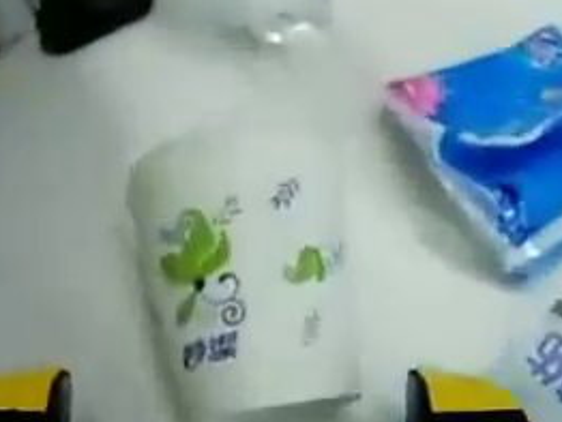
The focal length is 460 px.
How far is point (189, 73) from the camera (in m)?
0.263
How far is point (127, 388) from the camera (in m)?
0.153
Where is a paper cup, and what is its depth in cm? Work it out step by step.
Position in the image: (237, 215)
Opposite edges: (147, 290), (343, 253)
Size in the image = sqrt((343 - 147)^2 + (290 - 253)^2) = 199 px
Actual size ≈ 5.5 cm
Depth = focal length * actual size / size in the image = 460 * 5.5 / 199 = 12.7 cm
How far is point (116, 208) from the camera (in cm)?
21.1
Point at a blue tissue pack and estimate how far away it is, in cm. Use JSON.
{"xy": [541, 131], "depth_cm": 14.5}
